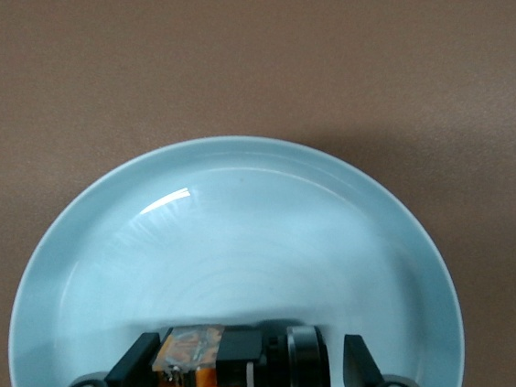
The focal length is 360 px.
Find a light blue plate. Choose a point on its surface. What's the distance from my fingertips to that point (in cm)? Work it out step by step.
Where the fingertips would meet: pixel (251, 357), depth ≈ 16.4 cm
Light blue plate: pixel (229, 231), depth ≈ 15.1 cm
Forward = object depth - fingertip depth = 15.1 - 16.4 = -1.3 cm
Right of the fingertips ≈ -0.9 cm
Down from the fingertips ≈ -5.9 cm
Distance = sqrt(forward^2 + right^2 + down^2) = sqrt((-1.3)^2 + (-0.9)^2 + (-5.9)^2) = 6.1 cm
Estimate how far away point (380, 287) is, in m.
0.154
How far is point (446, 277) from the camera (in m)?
0.141
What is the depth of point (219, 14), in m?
0.145
